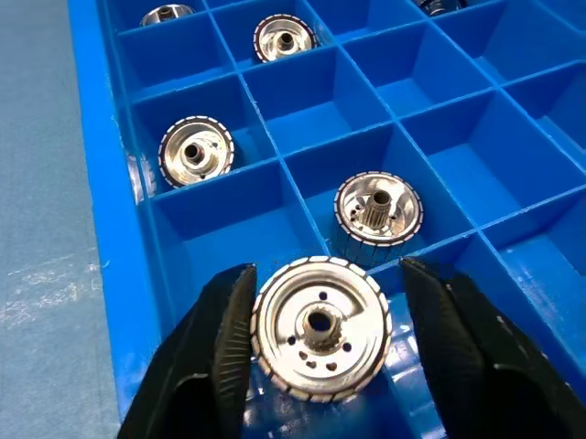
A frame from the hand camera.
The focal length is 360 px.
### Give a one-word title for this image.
Gripping

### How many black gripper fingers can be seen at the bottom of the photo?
There are two black gripper fingers.

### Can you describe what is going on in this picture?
A blue tray divided into square compartments rests on a grayish-blue surface, with round silver metal parts in some of the compartments and many others empty. In the foreground, two black gripper fingers are on either side of one of the metal parts.

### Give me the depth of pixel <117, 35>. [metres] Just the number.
0.189

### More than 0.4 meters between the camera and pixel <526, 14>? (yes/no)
no

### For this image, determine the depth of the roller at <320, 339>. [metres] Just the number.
0.099

